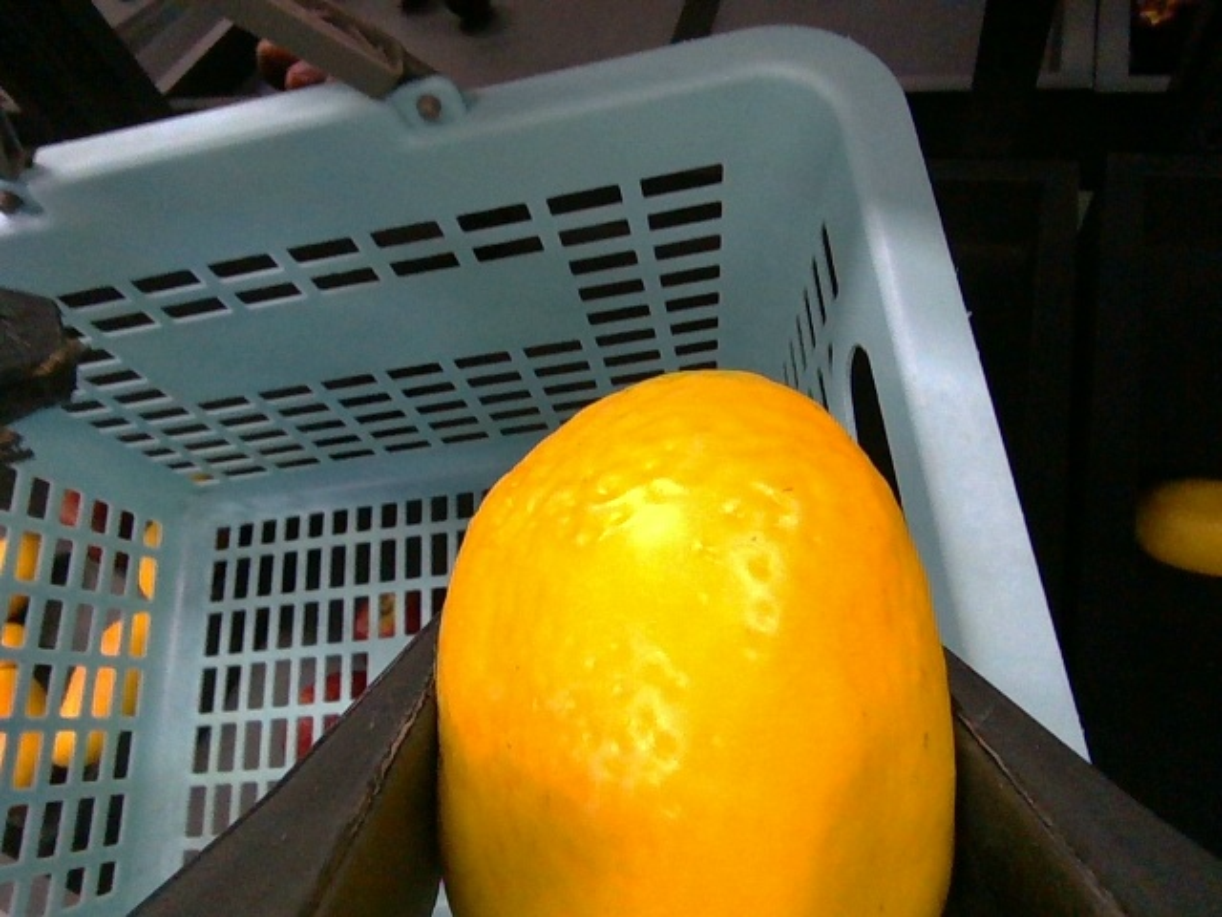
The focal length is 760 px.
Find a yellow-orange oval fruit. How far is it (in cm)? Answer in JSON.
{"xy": [694, 698], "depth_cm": 6.2}
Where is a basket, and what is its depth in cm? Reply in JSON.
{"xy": [340, 300], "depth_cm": 26.7}
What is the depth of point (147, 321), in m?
0.271
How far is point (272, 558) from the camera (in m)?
0.395
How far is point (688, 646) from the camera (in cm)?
6.3
